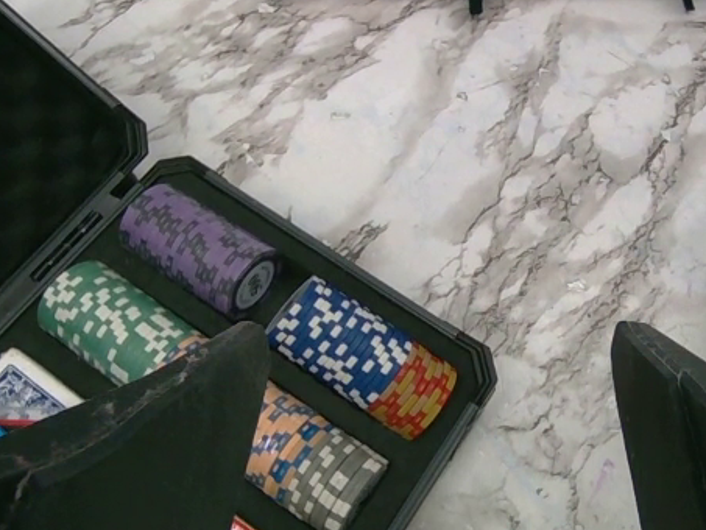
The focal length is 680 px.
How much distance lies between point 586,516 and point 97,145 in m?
0.317

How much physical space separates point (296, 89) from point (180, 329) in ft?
0.627

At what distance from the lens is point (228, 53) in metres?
0.461

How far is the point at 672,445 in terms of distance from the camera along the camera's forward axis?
0.102 m

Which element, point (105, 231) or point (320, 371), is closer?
point (320, 371)

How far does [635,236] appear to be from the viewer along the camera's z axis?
14.92 inches

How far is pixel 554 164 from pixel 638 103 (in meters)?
0.075

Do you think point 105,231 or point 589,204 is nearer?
point 105,231

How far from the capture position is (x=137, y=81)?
460 millimetres

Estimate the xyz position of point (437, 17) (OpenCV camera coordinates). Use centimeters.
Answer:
(5.8, -16.9, 45.6)

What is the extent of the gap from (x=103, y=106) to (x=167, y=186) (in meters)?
0.055

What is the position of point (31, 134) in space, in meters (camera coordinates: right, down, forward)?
(-0.159, -0.066, 0.370)

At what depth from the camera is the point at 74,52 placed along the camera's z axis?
47.4 cm

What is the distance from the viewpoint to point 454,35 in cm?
44.9

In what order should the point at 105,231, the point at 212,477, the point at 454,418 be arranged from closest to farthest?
the point at 212,477, the point at 454,418, the point at 105,231

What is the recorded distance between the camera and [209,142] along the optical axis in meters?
0.436

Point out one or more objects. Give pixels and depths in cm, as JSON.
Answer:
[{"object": "card deck", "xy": [19, 382], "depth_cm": 32.9}]

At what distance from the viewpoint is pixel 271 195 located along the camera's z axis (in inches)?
16.41
